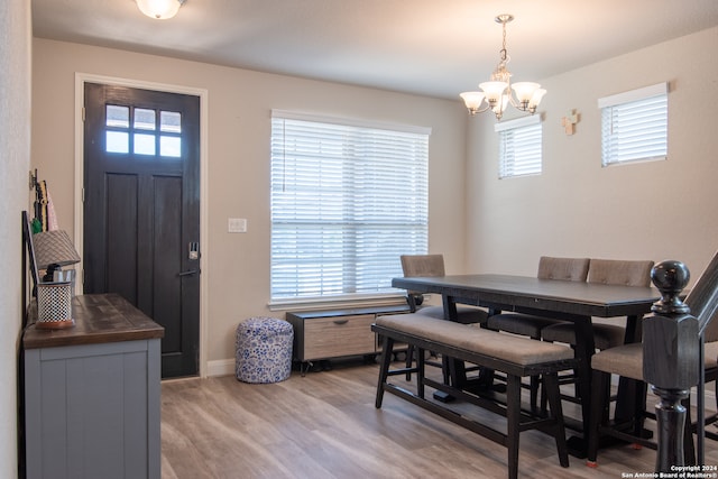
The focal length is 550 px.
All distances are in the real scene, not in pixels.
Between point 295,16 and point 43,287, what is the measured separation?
2.31 meters

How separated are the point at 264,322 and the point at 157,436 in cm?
246

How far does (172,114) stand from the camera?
4.39 meters

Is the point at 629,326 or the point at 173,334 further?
the point at 173,334

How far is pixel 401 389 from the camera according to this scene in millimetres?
3582

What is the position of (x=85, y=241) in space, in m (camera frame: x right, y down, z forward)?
(-2.05, 0.02, 4.08)

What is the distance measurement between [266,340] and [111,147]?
6.25 ft

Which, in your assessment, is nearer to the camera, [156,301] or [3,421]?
[3,421]

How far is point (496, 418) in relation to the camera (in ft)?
11.6

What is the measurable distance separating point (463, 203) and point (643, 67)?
2.24 m

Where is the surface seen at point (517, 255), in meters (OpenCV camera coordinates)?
(1.52, 0.15, 5.22)

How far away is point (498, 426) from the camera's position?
3.41 meters

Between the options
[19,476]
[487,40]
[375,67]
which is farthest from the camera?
[375,67]

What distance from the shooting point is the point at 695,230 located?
149 inches

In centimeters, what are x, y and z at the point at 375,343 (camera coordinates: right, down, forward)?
(15, 93, 488)

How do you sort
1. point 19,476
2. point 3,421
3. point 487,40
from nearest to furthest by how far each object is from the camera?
point 3,421 → point 19,476 → point 487,40

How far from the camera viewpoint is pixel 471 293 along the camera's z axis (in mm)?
3377

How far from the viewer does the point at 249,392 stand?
4.11 m

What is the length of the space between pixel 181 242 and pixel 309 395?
5.27ft

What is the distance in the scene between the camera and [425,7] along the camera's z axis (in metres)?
3.29

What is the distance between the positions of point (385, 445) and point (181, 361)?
2.13m

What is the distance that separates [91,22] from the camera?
3613mm

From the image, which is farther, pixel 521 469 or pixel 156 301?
pixel 156 301
